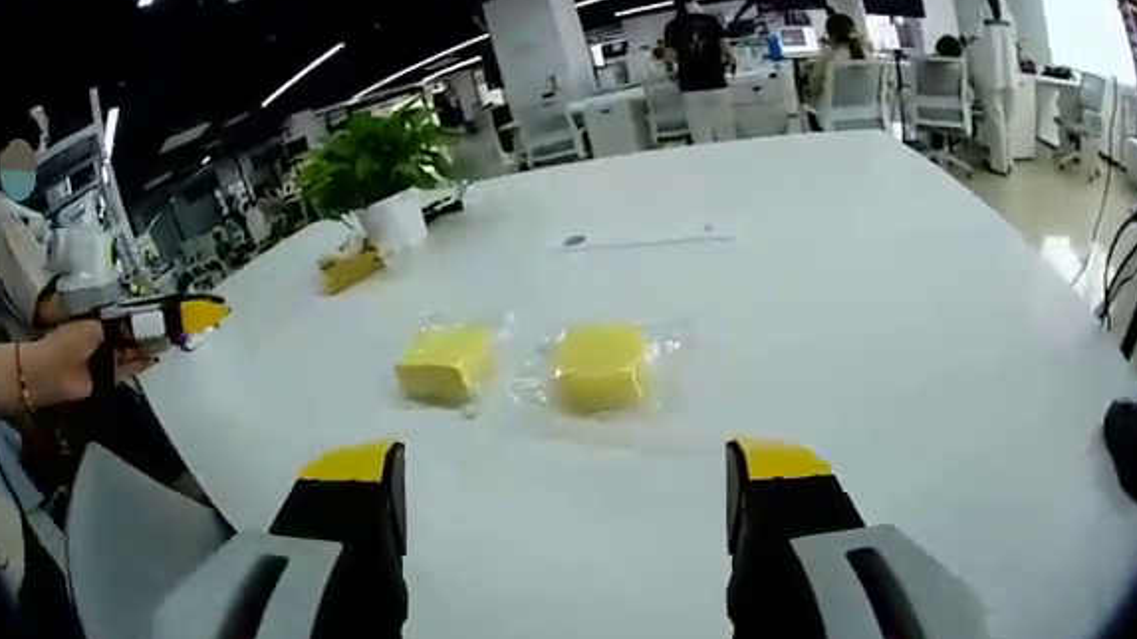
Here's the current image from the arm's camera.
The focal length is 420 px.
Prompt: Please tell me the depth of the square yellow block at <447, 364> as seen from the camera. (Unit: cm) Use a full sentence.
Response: The estimated depth of the square yellow block at <447, 364> from the camera is 37.6 centimetres.

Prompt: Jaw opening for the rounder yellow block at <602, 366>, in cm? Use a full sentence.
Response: The rounder yellow block at <602, 366> has a width of 7.6 centimetres.

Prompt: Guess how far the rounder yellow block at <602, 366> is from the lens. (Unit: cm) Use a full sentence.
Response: In this image, the depth of the rounder yellow block at <602, 366> is roughly 32.4 centimetres.

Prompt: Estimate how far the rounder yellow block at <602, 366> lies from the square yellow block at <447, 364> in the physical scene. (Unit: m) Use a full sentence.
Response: The distance of the square yellow block at <447, 364> from the rounder yellow block at <602, 366> is about 0.150 metres.

